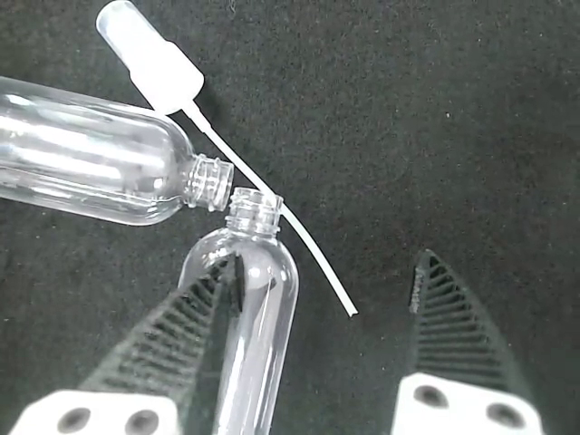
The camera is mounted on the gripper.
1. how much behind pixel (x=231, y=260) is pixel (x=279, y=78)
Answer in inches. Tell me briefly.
About 2.1 in further away.
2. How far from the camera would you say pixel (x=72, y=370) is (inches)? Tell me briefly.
About 6.5 in.
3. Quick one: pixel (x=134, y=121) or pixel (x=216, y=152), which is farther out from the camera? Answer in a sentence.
The farther one is pixel (x=216, y=152).
